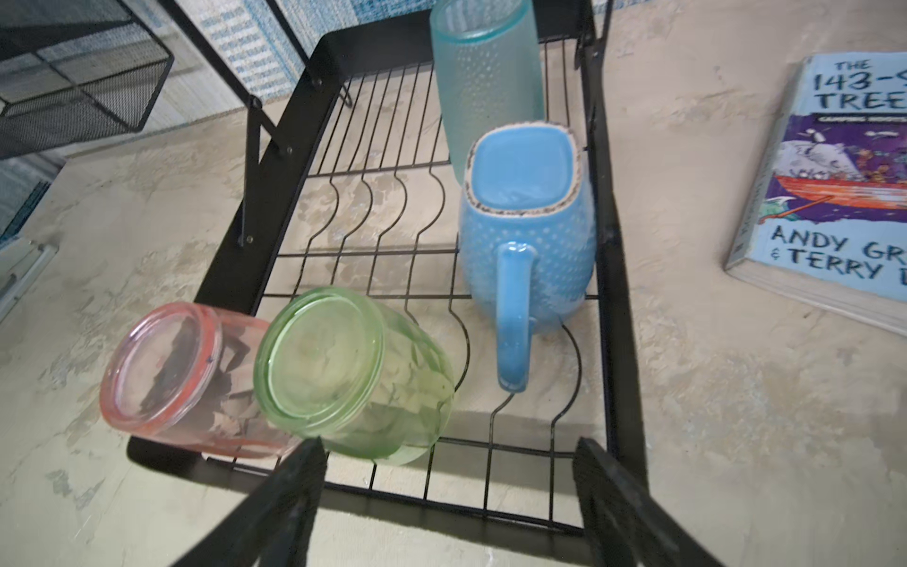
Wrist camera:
If the arm is centered on the smooth translucent peach-pink tumbler at (x=162, y=373) and needs to be centered on the green tumbler at (x=344, y=373), does it move left or right in the camera view?
Right

The tall pebbled teal cup at (x=485, y=83) is not as close as the smooth translucent peach-pink tumbler at (x=162, y=373) to which side edge of the photo, right or left?
Left

Which is horizontally closer to the image's left edge, the dimpled light-blue mug at (x=530, y=255) or the green tumbler at (x=344, y=373)?
The green tumbler

